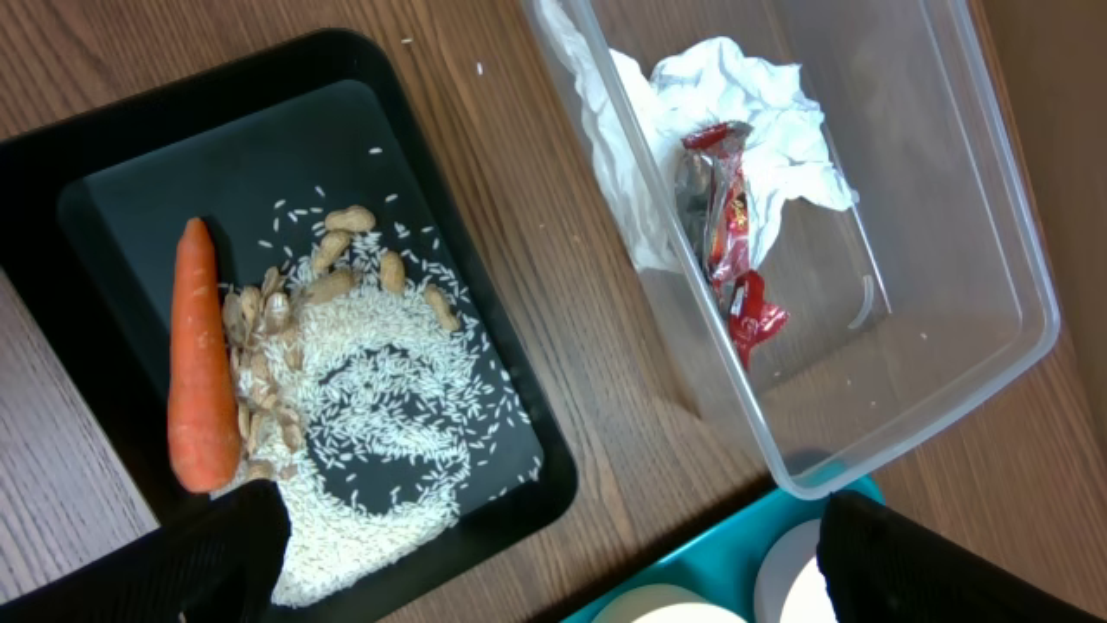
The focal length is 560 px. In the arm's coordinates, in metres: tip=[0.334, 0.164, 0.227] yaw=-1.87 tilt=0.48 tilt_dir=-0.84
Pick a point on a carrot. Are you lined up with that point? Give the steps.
Carrot: pixel (204, 442)
Going straight down, the gripper lands at: (448, 353)
Error right in the picture ≈ -0.119 m
Error up in the picture ≈ -0.038 m
Picture right, in the arm's axes = (cos(yaw), sin(yaw)) = (cos(-1.87), sin(-1.87)) = (-0.295, -0.956)
Picture up, in the arm's axes = (-sin(yaw), cos(yaw)) = (0.956, -0.295)
Move = error right * picture right + error up * picture up = -0.119 * (-0.295, -0.956) + (-0.038) * (0.956, -0.295) = (-0.001, 0.125) m
Target = tip + move = (0.334, 0.164) + (-0.001, 0.125) = (0.333, 0.289) m
Length of the move = sqrt((-0.001)^2 + 0.125^2) = 0.125 m
Lined up (within 0.02 m)? 0.125 >= 0.02, so no
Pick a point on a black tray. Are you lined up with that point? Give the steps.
Black tray: pixel (90, 291)
Going straight down, the gripper lands at: (448, 353)
Error right in the picture ≈ -0.176 m
Error up in the picture ≈ 0.035 m
Picture right, in the arm's axes = (cos(yaw), sin(yaw)) = (cos(-1.87), sin(-1.87)) = (-0.295, -0.956)
Picture up, in the arm's axes = (-sin(yaw), cos(yaw)) = (0.956, -0.295)
Move = error right * picture right + error up * picture up = -0.176 * (-0.295, -0.956) + 0.035 * (0.956, -0.295) = (0.085, 0.158) m
Target = tip + move = (0.334, 0.164) + (0.085, 0.158) = (0.419, 0.322) m
Length of the move = sqrt(0.085^2 + 0.158^2) = 0.179 m
Lined up (within 0.02 m)? 0.179 >= 0.02, so no
